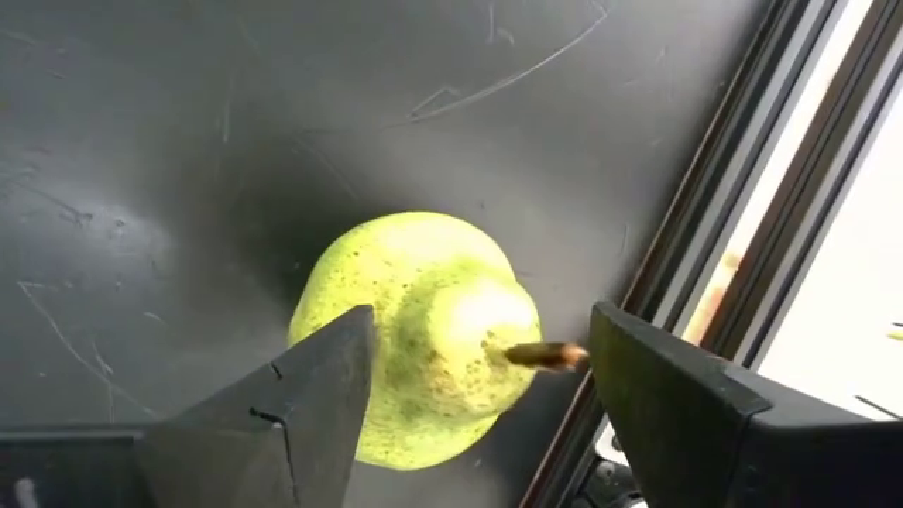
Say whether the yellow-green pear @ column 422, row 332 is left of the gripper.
Yes.

